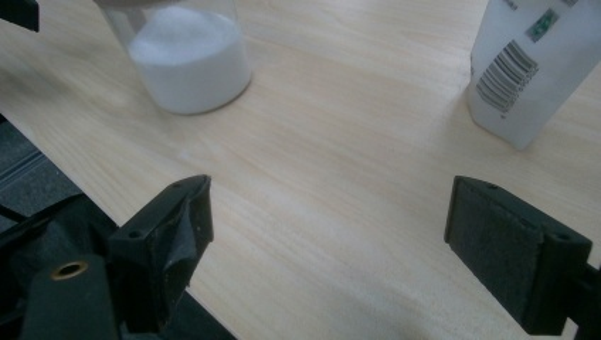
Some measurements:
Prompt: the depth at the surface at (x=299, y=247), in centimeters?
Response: About 15.0 cm.

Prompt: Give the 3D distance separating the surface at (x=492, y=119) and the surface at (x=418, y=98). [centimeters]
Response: About 4.9 cm.

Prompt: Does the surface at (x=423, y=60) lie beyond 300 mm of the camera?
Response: No.

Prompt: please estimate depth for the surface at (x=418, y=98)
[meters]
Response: About 0.208 m.

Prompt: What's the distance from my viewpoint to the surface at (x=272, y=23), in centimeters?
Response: About 30.3 cm.

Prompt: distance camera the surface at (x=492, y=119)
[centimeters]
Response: About 17.3 cm.

